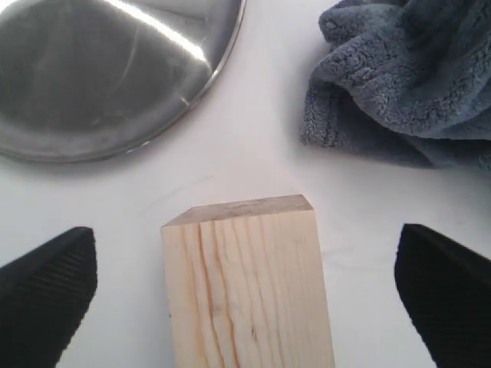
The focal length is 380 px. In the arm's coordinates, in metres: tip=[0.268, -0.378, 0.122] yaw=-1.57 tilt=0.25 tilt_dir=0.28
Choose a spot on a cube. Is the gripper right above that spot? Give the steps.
Cube: pixel (249, 300)
Spot straight below the gripper: (257, 215)
Offset right in the image ≈ -0.003 m
Offset up in the image ≈ -0.040 m
Image right, in the arm's axes = (cos(yaw), sin(yaw)) = (cos(-1.57), sin(-1.57)) = (0.001, -1.000)
Image up, in the arm's axes = (-sin(yaw), cos(yaw)) = (1.000, 0.001)
Move = offset right × image right + offset up × image up = -0.003 × (0.001, -1.000) + (-0.040) × (1.000, 0.001) = (-0.040, 0.003) m
Goal = tip + move = (0.268, -0.378) + (-0.040, 0.003) = (0.228, -0.375) m
Length of the move = √((-0.040)² + 0.003²) = 0.040 m
Lined up (within 0.02 m)? 0.040 ≥ 0.02, so no
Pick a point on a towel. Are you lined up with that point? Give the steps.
Towel: pixel (406, 77)
Spot straight below the gripper: (257, 215)
Offset right in the image ≈ 0.075 m
Offset up in the image ≈ 0.068 m
Image right, in the arm's axes = (cos(yaw), sin(yaw)) = (cos(-1.57), sin(-1.57)) = (0.001, -1.000)
Image up, in the arm's axes = (-sin(yaw), cos(yaw)) = (1.000, 0.001)
Move = offset right × image right + offset up × image up = 0.075 × (0.001, -1.000) + 0.068 × (1.000, 0.001) = (0.068, -0.075) m
Goal = tip + move = (0.268, -0.378) + (0.068, -0.075) = (0.336, -0.453) m
Length of the move = √(0.068² + (-0.075)²) = 0.101 m
Lined up (within 0.02 m)? 0.101 ≥ 0.02, so no
